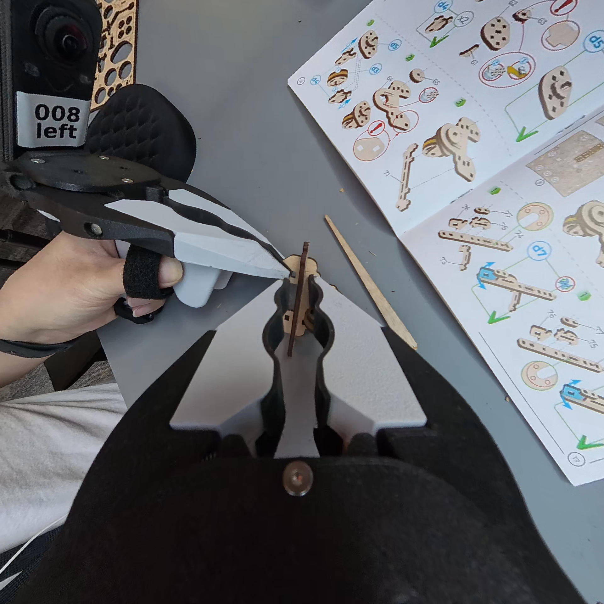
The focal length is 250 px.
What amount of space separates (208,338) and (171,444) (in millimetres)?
37

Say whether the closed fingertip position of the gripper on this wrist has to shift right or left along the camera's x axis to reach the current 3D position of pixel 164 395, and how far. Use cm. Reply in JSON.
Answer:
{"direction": "left", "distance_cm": 3.7}

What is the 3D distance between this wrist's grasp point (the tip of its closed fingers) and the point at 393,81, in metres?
0.141

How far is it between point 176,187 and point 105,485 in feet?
0.592

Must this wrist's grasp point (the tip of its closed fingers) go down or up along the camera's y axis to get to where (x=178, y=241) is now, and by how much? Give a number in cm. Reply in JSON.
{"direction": "up", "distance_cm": 1.8}

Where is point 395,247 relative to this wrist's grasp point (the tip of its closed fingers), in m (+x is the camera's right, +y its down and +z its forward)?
(0.061, -0.022, 0.008)

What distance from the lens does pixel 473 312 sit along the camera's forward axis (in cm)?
13.9

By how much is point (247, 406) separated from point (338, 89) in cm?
21.1

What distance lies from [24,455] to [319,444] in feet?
0.785

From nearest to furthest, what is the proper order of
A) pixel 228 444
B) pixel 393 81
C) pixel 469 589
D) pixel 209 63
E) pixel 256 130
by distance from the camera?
1. pixel 469 589
2. pixel 228 444
3. pixel 393 81
4. pixel 256 130
5. pixel 209 63

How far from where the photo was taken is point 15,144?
138 millimetres

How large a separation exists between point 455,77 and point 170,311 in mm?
257

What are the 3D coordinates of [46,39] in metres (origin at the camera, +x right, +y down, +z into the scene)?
(-0.119, -0.122, 0.118)

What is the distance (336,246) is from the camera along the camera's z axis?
0.175m

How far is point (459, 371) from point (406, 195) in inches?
4.22

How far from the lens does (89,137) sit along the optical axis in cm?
24.5

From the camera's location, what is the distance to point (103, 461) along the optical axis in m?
0.057

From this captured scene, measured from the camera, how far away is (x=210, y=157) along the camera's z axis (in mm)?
218

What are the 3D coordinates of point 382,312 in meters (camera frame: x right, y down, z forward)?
(0.050, 0.007, 0.159)

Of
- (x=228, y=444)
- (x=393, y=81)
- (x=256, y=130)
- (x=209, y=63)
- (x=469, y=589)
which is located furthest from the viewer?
(x=209, y=63)

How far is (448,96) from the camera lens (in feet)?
0.480

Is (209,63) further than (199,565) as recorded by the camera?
Yes

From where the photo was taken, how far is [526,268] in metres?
0.132

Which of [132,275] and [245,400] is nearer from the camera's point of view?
[245,400]

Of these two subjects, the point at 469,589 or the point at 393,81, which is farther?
the point at 393,81

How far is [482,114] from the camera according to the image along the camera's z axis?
0.458 feet

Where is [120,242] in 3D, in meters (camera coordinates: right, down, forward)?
(-0.122, -0.040, 0.170)
